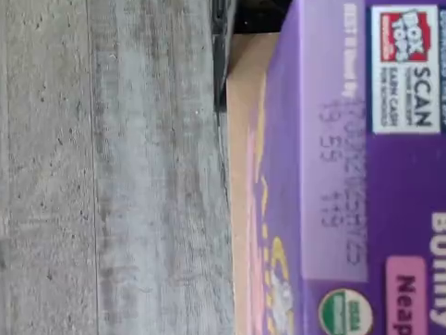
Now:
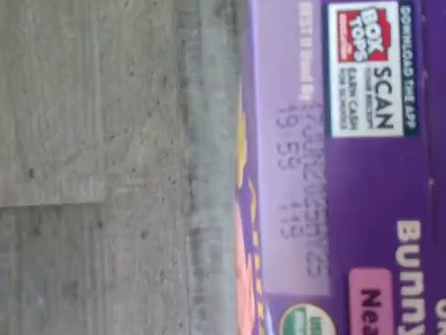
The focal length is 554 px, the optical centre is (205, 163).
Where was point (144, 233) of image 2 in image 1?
[51, 274]
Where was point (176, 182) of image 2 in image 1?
[88, 217]
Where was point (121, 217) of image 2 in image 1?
[26, 256]
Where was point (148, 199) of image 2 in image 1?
[56, 236]
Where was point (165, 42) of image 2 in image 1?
[79, 65]
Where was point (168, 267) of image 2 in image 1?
[77, 312]
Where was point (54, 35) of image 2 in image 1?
out of view
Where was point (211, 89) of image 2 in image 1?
[128, 116]
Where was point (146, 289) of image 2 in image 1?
out of view
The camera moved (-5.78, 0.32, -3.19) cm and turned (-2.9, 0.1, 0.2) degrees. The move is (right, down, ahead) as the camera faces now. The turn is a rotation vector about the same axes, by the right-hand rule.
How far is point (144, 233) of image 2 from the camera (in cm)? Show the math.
Match in image 1: (51, 274)
Lens distortion: small
Without the rotation = (51, 274) rotated by (2.9, -0.1, -0.2) degrees = (52, 246)
Parallax in x = 52 - 144 = -92 px
Pixels from centre = 52 - 205 = -153 px
Depth = (focal length · move right - pixels from centre · move ahead) / parallax = (554 · (-5.78) - (-153) · (-3.19)) / (-92) = (-3202.12 - 488.07) / (-92) = -3690.19 / (-92) = 40.1 cm
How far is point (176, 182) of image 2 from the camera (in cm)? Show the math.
Match in image 1: (88, 217)
Lens distortion: small
Without the rotation = (88, 217) rotated by (2.9, -0.1, -0.2) degrees = (88, 189)
Parallax in x = 88 - 176 = -88 px
Pixels from centre = 88 - 205 = -117 px
Depth = (focal length · move right - pixels from centre · move ahead) / parallax = (554 · (-5.78) - (-117) · (-3.19)) / (-88) = (-3202.12 - 373.23) / (-88) = -3575.35 / (-88) = 40.6 cm
